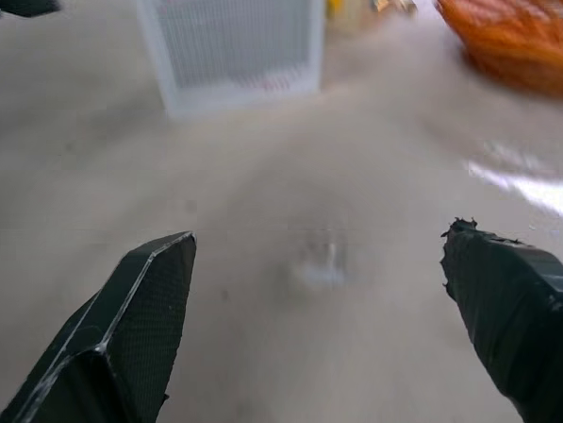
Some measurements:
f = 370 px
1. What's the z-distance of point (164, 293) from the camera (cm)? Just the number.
8.0
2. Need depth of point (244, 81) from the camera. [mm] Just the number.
374
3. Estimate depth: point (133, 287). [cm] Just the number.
6.8
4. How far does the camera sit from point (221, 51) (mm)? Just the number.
346
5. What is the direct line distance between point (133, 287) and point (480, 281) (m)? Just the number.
0.074
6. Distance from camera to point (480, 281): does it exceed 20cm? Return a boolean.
False
